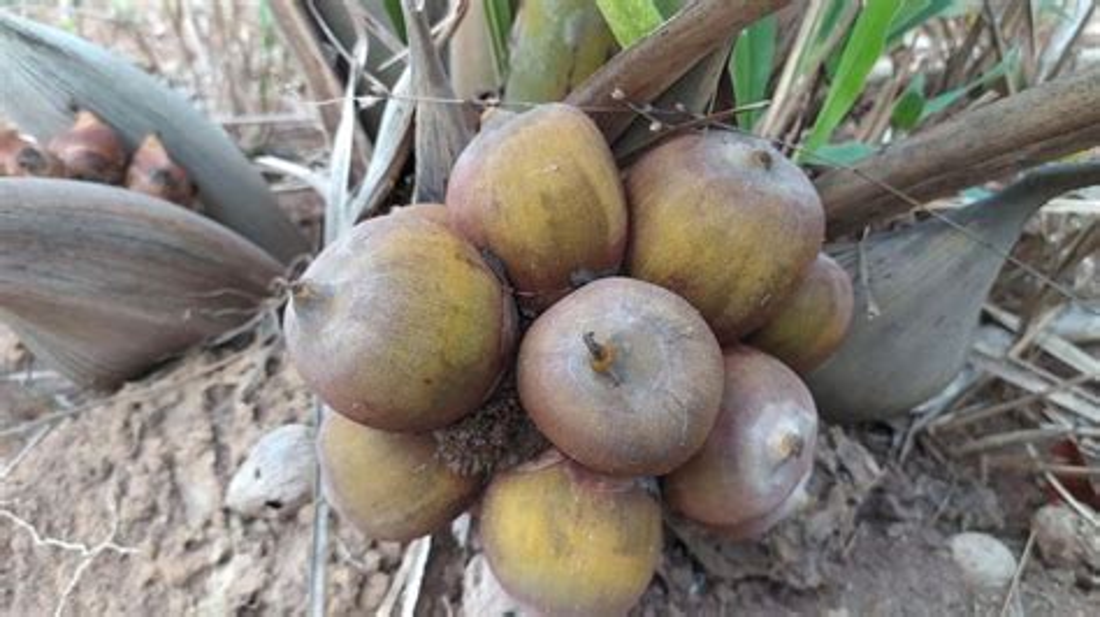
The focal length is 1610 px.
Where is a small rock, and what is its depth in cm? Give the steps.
Location: (275, 474)
Opposite edges: (242, 513), (309, 430)
Span in pixels = √((309 - 242)² + (513 - 430)²) = 107 px
Physical span ≈ 3.8 cm
Depth = focal length × physical span / span in pixels = 1610 × 3.8 / 107 = 57.2 cm
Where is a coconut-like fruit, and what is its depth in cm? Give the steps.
Location: (400, 325)
Opposite edges: (291, 305), (511, 346)
Span in pixels = √((511 - 291)² + (346 - 305)²) = 224 px
Physical span ≈ 6.2 cm
Depth = focal length × physical span / span in pixels = 1610 × 6.2 / 224 = 44.6 cm
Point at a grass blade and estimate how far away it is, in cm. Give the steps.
Location: (753, 68)
Opposite edges: (743, 126), (762, 19)
Span in pixels = √((762 - 743)² + (126 - 19)²) = 109 px
Physical span ≈ 3.7 cm
Depth = focal length × physical span / span in pixels = 1610 × 3.7 / 109 = 54.7 cm
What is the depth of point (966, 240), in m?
0.560
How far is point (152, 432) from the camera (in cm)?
60.6
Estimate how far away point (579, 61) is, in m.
0.527
